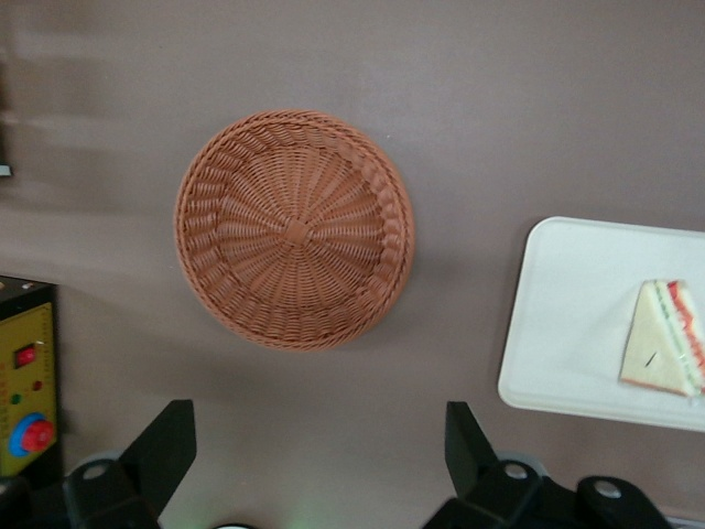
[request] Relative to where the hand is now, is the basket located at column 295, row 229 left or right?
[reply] Left, I think.
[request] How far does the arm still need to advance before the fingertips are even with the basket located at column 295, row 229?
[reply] Roughly 0.401 m ahead of the tips.
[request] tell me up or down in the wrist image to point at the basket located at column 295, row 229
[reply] Go up to aim at the basket located at column 295, row 229.
